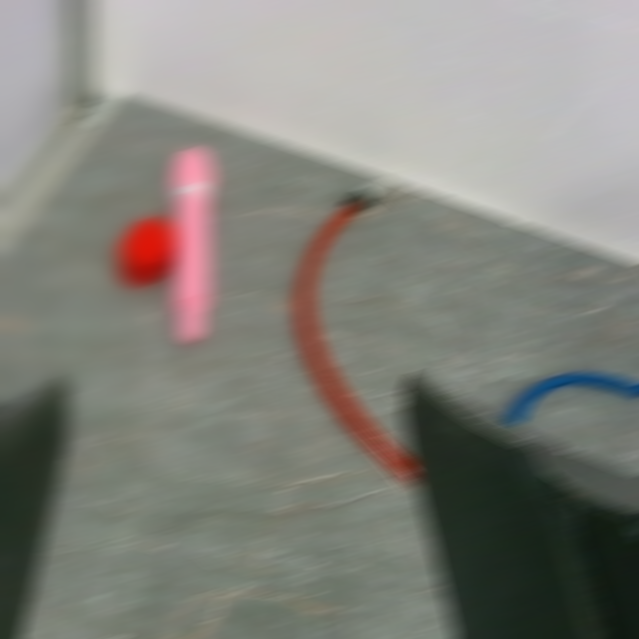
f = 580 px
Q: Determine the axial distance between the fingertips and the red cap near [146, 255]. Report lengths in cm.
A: Approx. 29.7 cm
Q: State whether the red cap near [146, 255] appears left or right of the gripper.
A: Left
